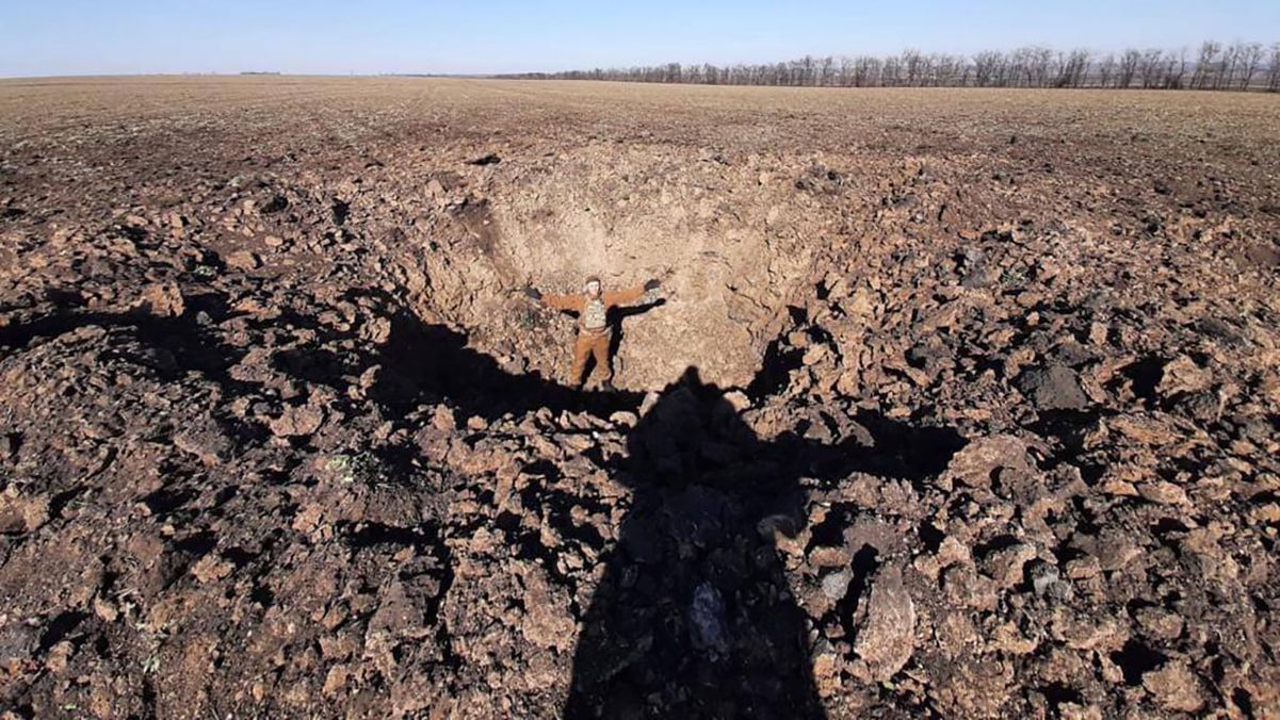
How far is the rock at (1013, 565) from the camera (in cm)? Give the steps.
Edge pixels: (984, 558), (1035, 558)
Physical span ≈ 24.9 cm
Apparent span = 1035 - 984 = 51 px
Focal length ≈ 610 px
Depth = focal length · physical span / apparent span = 610 · 24.9 / 51 = 297.8 cm
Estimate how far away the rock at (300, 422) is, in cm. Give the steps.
Edge pixels: (269, 424), (323, 417)
Physical span ≈ 36.5 cm
Apparent span = √((323 - 269)² + (424 - 417)²) = 54 px
Depth = focal length · physical span / apparent span = 610 · 36.5 / 54 = 412.3 cm
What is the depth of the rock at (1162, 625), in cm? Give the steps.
Edge pixels: (1135, 613), (1182, 632)
Physical span ≈ 22.8 cm
Apparent span = √((1182 - 1135)² + (632 - 613)²) = 51 px
Depth = focal length · physical span / apparent span = 610 · 22.8 / 51 = 272.7 cm
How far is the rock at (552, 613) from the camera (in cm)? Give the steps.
Edge pixels: (543, 569), (541, 647)
Physical span ≈ 36.9 cm
Apparent span = √((543 - 541)² + (647 - 569)²) = 78 px
Depth = focal length · physical span / apparent span = 610 · 36.9 / 78 = 288.6 cm
